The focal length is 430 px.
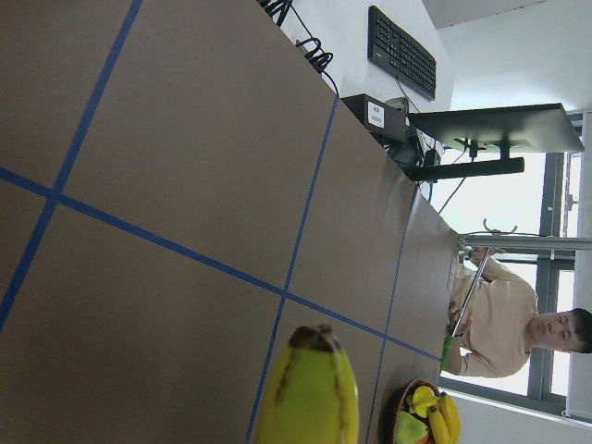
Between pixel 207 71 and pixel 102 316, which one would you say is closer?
pixel 102 316

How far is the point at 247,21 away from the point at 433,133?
63.3 cm

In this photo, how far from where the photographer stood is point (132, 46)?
50.0cm

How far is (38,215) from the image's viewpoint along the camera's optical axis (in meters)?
0.42

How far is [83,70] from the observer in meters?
0.46

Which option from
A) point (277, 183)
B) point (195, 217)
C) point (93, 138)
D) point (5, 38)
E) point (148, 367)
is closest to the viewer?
point (5, 38)

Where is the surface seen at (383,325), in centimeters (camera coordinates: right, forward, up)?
(20.5, 100.8, -23.8)

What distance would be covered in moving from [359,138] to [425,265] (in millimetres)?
473

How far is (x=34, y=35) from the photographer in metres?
0.42

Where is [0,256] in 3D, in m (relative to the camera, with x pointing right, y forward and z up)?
(-0.277, 0.400, -0.031)

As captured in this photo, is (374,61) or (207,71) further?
(374,61)

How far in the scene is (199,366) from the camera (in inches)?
23.00

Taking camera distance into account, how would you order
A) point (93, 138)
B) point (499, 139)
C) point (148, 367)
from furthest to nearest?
1. point (499, 139)
2. point (148, 367)
3. point (93, 138)

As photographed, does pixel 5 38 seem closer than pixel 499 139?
Yes

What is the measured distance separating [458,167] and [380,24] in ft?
1.45

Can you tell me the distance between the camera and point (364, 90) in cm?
111.2

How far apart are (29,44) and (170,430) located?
47.0cm

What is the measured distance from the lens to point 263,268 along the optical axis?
68.2 cm

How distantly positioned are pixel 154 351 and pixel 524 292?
1.98 m

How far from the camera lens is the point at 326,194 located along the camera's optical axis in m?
0.81

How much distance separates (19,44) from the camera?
1.341 feet

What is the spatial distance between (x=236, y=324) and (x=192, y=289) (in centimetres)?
10.0

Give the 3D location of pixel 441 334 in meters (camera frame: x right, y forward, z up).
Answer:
(0.444, 1.310, -0.337)
